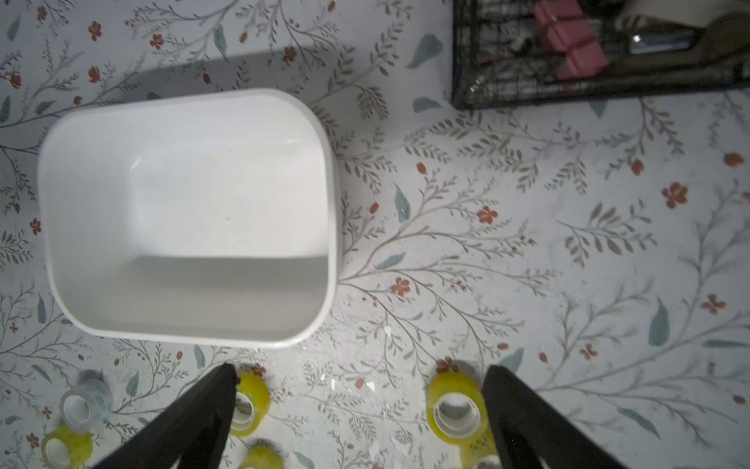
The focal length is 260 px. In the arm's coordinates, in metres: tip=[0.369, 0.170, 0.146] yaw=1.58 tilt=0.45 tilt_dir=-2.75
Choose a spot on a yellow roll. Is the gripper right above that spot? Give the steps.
Yellow roll: pixel (251, 411)
Going straight down, the gripper lands at: (394, 283)
Gap right in the image ≈ -0.142 m
Gap up in the image ≈ -0.131 m
Image right, in the arm's axes = (cos(yaw), sin(yaw)) = (cos(1.58), sin(1.58)) = (-0.009, 1.000)
Image up, in the arm's axes = (-sin(yaw), cos(yaw)) = (-1.000, -0.009)
Move = gap right × image right + gap up × image up = -0.142 × (-0.009, 1.000) + (-0.131) × (-1.000, -0.009) = (0.132, -0.141) m
New position = tip + move = (0.369, 0.170) + (0.132, -0.141) = (0.501, 0.029) m
Length of the move = √(0.132² + (-0.141)²) = 0.193 m
Lined up (within 0.02 m)? 0.193 ≥ 0.02, so no
